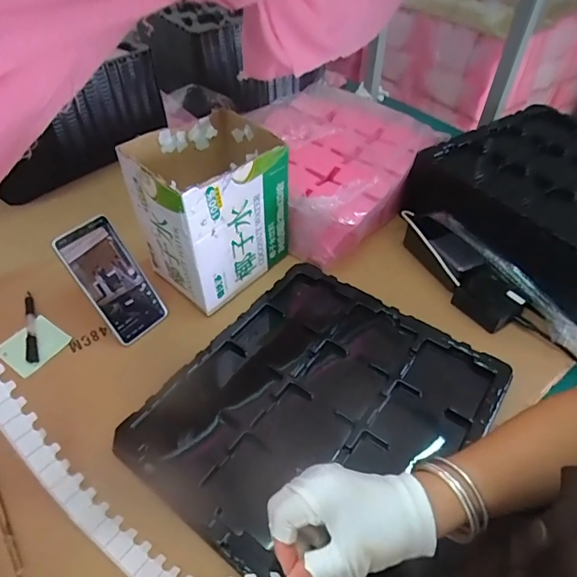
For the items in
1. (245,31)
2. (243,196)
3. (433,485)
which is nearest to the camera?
(433,485)

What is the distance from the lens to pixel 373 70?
112.4cm

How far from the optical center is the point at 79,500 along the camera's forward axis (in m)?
0.447

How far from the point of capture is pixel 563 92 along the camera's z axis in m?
2.295

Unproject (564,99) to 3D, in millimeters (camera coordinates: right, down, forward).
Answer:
(1493, -1025, 2347)

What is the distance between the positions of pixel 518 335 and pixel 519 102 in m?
2.014

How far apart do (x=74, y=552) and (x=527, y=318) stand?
63.3 centimetres

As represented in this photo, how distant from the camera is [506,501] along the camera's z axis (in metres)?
0.365

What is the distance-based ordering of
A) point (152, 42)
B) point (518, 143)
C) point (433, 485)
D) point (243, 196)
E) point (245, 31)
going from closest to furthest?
point (433, 485) → point (243, 196) → point (245, 31) → point (518, 143) → point (152, 42)

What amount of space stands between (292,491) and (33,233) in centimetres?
77.8

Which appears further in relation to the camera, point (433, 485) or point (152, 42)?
point (152, 42)

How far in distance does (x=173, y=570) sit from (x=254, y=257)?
0.402 metres

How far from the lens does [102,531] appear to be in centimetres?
43.7

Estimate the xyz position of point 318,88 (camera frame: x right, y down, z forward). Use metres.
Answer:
(0.063, -0.418, 0.905)

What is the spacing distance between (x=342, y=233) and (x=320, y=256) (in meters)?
0.060

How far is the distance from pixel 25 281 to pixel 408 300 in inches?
23.57

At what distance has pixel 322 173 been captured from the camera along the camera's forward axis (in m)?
0.748

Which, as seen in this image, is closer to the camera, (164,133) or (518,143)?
(164,133)

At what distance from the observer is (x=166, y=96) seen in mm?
1133

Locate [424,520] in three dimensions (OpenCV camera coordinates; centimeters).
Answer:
(9.9, 16.9, 31.6)

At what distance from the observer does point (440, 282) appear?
27.08 inches

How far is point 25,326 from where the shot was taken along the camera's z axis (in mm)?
614

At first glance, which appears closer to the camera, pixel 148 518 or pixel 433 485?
pixel 433 485
